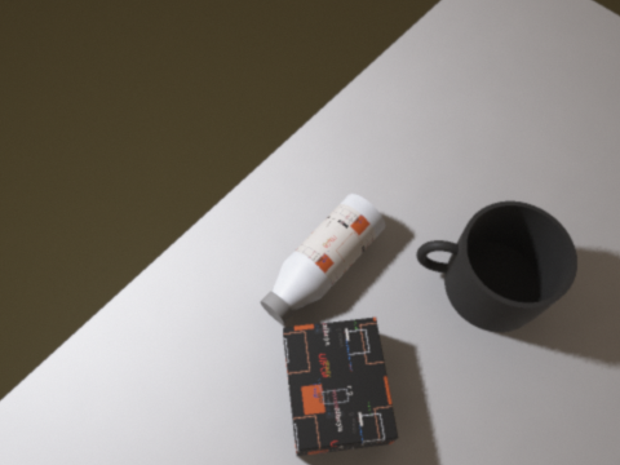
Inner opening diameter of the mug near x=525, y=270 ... 9.0 centimetres
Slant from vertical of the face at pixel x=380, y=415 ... 90 deg
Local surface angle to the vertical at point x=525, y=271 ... 89 deg
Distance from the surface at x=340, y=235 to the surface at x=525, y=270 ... 18.9 centimetres
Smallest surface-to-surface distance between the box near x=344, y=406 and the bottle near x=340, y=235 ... 1.0 centimetres
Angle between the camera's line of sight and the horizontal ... 67 deg
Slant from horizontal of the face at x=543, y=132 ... 0 deg
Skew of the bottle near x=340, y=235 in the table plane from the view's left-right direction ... 49 deg
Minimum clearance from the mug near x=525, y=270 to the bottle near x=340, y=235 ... 4.3 centimetres
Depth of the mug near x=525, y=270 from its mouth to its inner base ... 8.0 centimetres
